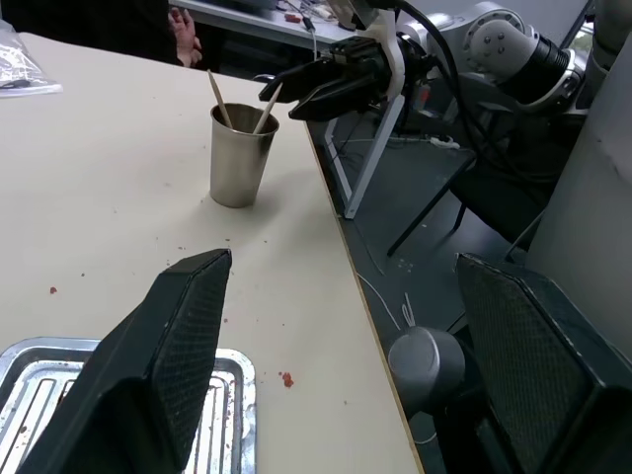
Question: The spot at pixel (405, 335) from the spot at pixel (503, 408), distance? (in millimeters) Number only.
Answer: 402

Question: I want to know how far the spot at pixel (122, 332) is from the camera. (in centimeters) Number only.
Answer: 6.5

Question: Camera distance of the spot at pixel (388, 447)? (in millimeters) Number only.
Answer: 229

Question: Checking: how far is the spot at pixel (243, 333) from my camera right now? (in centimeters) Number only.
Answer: 26.3

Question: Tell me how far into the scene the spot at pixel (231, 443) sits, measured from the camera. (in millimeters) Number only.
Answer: 199

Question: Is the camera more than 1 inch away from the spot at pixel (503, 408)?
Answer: Yes.

